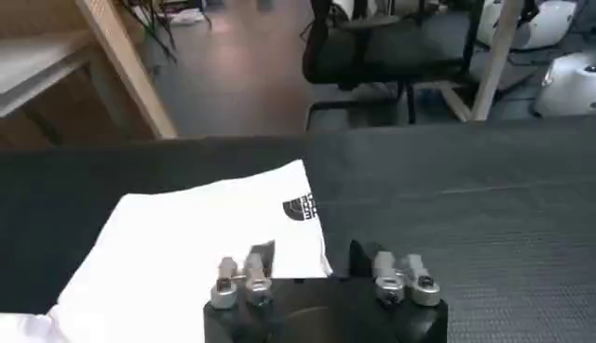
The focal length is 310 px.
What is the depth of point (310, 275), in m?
0.21
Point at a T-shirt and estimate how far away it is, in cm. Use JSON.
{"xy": [196, 242], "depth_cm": 24.5}
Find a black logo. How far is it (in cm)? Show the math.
Pixel: (302, 207)
Endpoints: (286, 214), (314, 204)
Span in the image = √((314 − 286)² + (214 − 204)²) = 30 px
Actual span ≈ 2.5 cm
Distance = focal length × actual span ÷ span in the image = 310 × 2.5 ÷ 30 = 25.8 cm
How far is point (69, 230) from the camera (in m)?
0.28
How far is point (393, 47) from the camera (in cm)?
130.7
